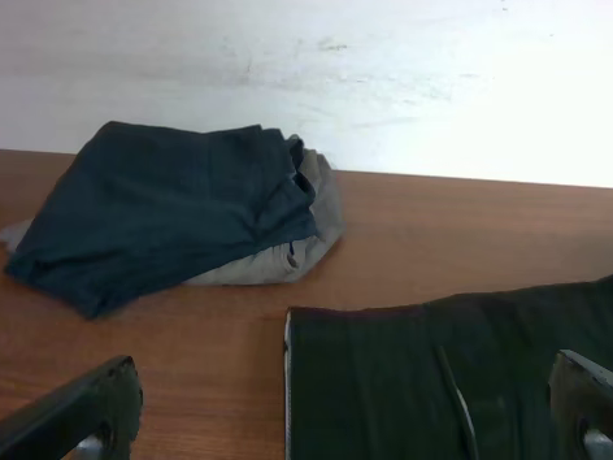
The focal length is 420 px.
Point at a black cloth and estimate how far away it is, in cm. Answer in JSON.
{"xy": [174, 200], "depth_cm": 39.9}
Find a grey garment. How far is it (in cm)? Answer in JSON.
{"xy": [282, 263], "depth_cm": 36.9}
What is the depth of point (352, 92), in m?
0.565
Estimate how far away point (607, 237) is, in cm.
50.2
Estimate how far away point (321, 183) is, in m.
0.528
